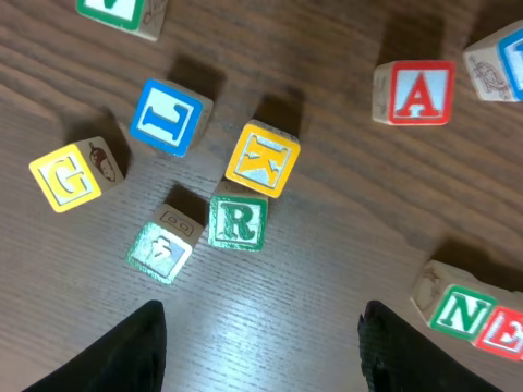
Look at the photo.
Suppose the frame gets spun around a half turn. Would the red-framed cube @ <413, 83> then be to the right or left of the yellow cube @ <268, 148>?
left
Would shifting the red-framed cube @ <413, 83> to the right, in the camera's view, reduce its clearance from the yellow cube @ <268, 148>?
no
